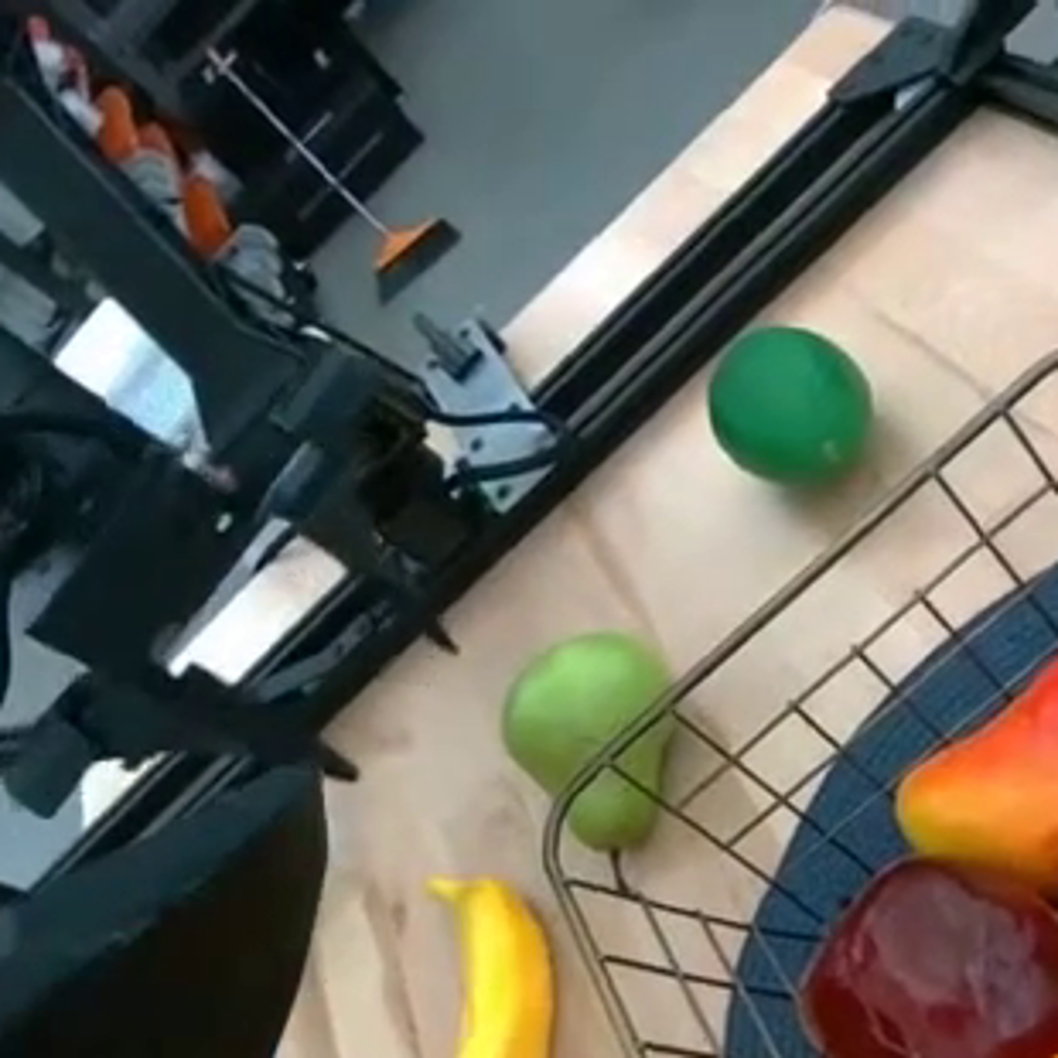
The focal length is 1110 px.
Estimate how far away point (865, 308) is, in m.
0.543
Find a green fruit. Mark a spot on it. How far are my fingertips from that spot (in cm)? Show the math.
Where the fingertips would meet: at (708, 809), depth ≈ 10.9 cm
Green fruit: at (790, 390), depth ≈ 46.5 cm
Ahead = object depth - fingertip depth = 46.5 - 10.9 = 35.6 cm
Right of the fingertips ≈ 6.9 cm
Down from the fingertips ≈ -11.6 cm
Straight-line distance = √(ahead² + right² + down²) = √(35.6² + 6.9² + (-11.6)²) = 38.1 cm
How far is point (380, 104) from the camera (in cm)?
337.9
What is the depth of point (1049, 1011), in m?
0.279
